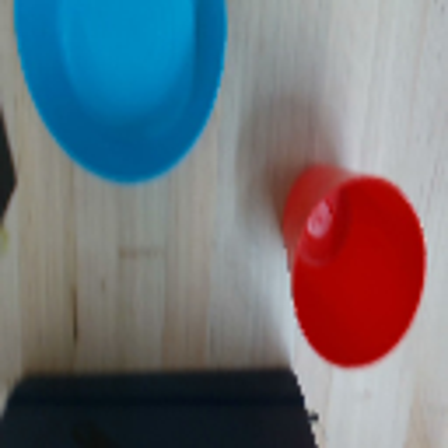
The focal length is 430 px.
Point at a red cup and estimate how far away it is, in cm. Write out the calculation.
Pixel: (358, 264)
Edge pixels: (292, 271), (425, 271)
Apparent size = 425 - 292 = 133 px
True size: about 7.8 cm
Distance = focal length * true size / apparent size = 430 * 7.8 / 133 = 25.2 cm
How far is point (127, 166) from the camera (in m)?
0.255
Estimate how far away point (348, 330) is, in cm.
24.5
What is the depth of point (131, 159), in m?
0.258
